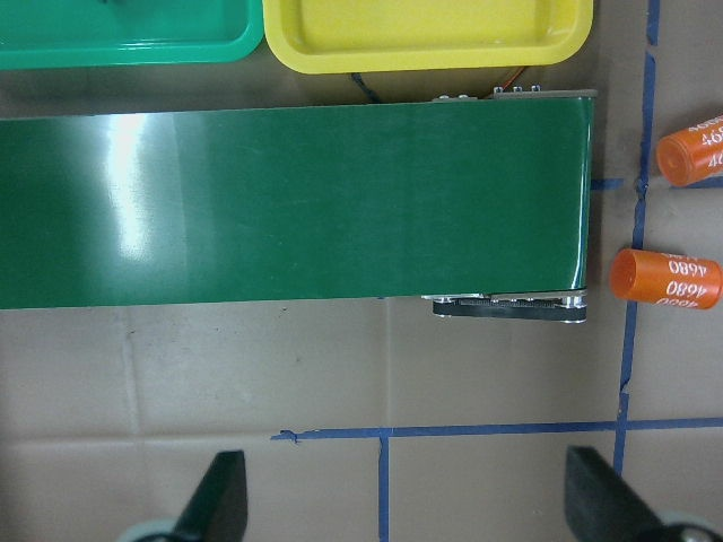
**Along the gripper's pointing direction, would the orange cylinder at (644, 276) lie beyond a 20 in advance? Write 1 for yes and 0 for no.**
0

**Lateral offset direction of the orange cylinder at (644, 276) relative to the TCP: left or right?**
Right.

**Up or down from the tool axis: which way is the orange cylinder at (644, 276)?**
Up.

